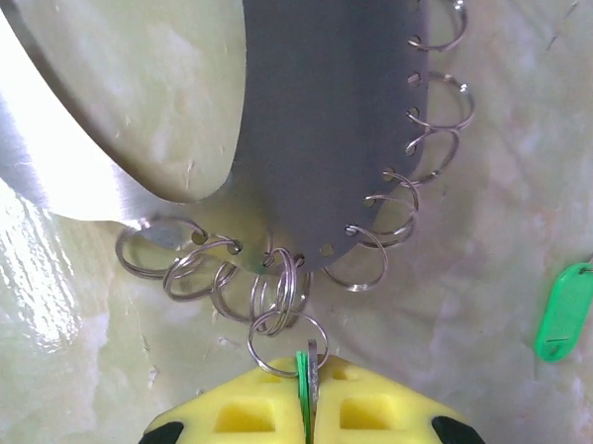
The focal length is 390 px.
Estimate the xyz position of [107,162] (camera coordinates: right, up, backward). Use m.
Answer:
(-0.048, 0.015, -0.098)

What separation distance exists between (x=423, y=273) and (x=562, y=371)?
0.104 m

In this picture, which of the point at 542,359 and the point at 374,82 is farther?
the point at 542,359

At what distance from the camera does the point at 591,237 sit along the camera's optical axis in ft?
0.533

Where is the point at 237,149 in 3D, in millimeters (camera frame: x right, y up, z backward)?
(-16, 20, -107)

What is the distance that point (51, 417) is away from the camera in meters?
0.111

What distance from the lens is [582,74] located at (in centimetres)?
13.9

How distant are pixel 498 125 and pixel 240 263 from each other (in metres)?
0.101

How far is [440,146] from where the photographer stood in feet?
0.421

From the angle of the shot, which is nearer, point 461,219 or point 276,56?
point 276,56

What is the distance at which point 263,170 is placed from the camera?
10.9 cm

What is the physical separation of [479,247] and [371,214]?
0.051 m

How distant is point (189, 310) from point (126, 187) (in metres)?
0.040

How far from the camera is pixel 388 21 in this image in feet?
0.362

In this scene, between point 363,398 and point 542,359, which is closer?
point 363,398

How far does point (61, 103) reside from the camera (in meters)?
0.093

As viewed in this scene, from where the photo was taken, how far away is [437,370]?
154 millimetres

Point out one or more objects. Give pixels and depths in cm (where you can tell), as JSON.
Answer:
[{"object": "keyring", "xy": [414, 117]}, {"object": "green key", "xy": [302, 371], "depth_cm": 7.9}]
